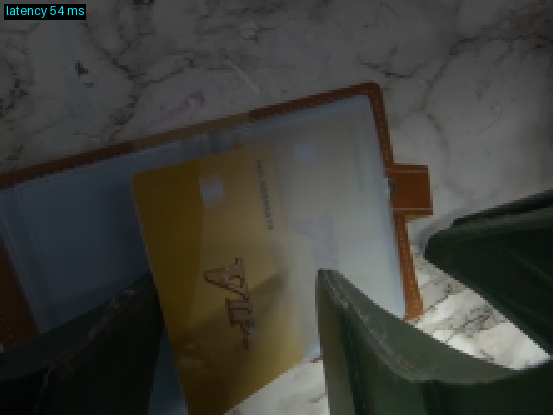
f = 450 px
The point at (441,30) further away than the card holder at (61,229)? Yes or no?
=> yes
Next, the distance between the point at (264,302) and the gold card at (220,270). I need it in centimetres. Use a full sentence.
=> The point at (264,302) and the gold card at (220,270) sit about 2.2 cm from each other.
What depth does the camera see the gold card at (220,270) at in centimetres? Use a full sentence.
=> The distance between the camera and the gold card at (220,270) comes out to 14.4 cm.
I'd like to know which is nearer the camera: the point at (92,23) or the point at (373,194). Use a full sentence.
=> In the comparison between the point at (92,23) and the point at (373,194), the closer to the camera is the point at (92,23).
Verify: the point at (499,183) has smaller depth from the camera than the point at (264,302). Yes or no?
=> no
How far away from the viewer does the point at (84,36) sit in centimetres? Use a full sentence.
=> Seen from the camera, the point at (84,36) lies at a depth of 14.4 cm.
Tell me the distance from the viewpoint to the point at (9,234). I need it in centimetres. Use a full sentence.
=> Seen from the camera, the point at (9,234) lies at a depth of 13.4 cm.
